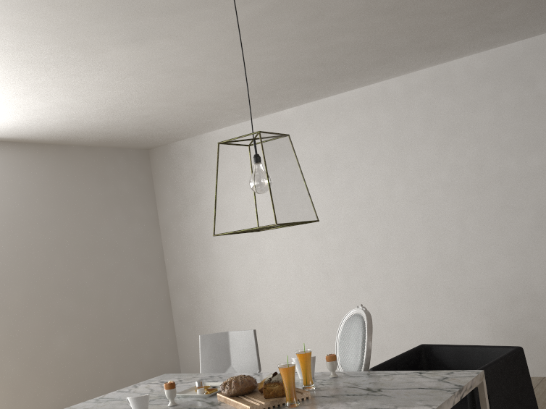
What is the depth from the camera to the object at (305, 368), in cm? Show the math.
Edge pixels: (303, 345), (311, 390)
Actual size across the view ≈ 18.8 cm
Size in pixels = √((311 - 303)² + (390 - 345)²) = 46 px
Focal length ≈ 640 px
Depth = focal length × actual size / size in pixels = 640 × 18.8 / 46 = 261.6 cm
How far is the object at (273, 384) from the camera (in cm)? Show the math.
Edge pixels: (274, 372), (274, 398)
Actual size across the view ≈ 10.2 cm
Size in pixels = 398 - 372 = 26 px
Depth = focal length × actual size / size in pixels = 640 × 10.2 / 26 = 251.1 cm
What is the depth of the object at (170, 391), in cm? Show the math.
Edge pixels: (169, 380), (172, 406)
Actual size across the view ≈ 11.0 cm
Size in pixels = √((172 - 169)² + (406 - 380)²) = 26 px
Depth = focal length × actual size / size in pixels = 640 × 11.0 / 26 = 270.8 cm
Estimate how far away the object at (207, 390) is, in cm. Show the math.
Edge pixels: (196, 390), (217, 390)
Actual size across the view ≈ 10.0 cm
Size in pixels = 217 - 196 = 21 px
Depth = focal length × actual size / size in pixels = 640 × 10.0 / 21 = 304.8 cm
